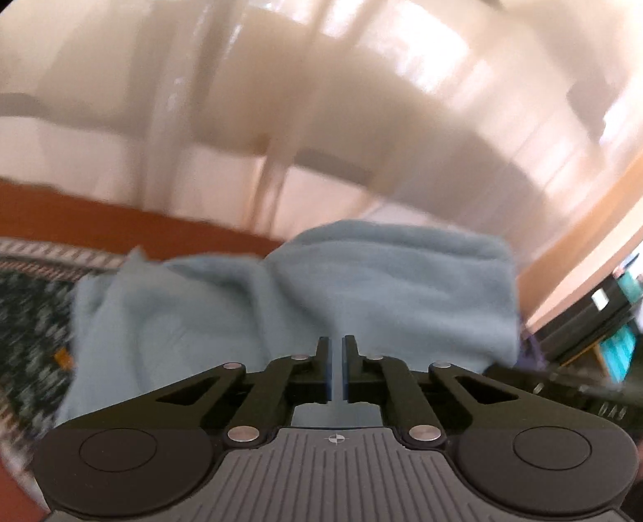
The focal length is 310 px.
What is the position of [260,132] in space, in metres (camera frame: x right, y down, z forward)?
(-0.086, -0.181, 0.405)

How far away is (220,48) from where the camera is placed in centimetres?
30.5

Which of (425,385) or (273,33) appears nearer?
(425,385)

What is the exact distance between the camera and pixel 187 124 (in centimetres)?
36.9

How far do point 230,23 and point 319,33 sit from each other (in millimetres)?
113

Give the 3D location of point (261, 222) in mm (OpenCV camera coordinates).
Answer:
(-101, -65, 512)

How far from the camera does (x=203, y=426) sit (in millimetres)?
60

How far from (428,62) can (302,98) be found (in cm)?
18.9

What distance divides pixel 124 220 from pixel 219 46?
0.27 metres

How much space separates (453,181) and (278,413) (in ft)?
1.81

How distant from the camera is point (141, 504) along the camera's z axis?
0.03 m

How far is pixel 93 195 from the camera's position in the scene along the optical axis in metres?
0.38

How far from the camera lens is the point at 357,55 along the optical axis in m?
0.34

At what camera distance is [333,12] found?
0.971 ft

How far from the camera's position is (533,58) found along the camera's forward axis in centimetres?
33.6

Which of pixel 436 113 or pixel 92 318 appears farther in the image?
pixel 436 113

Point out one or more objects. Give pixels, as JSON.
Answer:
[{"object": "big blue sweatshirt", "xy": [388, 295]}, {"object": "patterned cloth", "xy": [28, 303]}]

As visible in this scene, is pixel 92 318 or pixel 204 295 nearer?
pixel 92 318
